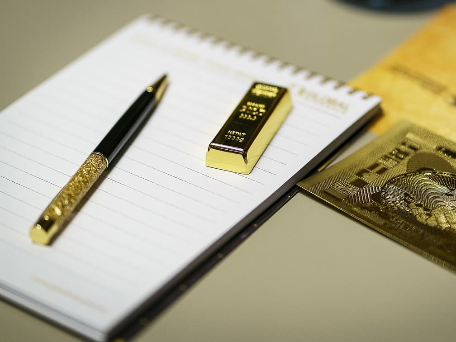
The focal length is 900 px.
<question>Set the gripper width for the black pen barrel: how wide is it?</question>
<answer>1 cm</answer>
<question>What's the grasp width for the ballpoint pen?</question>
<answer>1 cm</answer>
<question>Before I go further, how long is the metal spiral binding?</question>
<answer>15 cm</answer>
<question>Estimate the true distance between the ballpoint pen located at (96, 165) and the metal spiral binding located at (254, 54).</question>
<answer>14 cm</answer>
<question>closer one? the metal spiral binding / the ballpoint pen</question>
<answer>the ballpoint pen</answer>
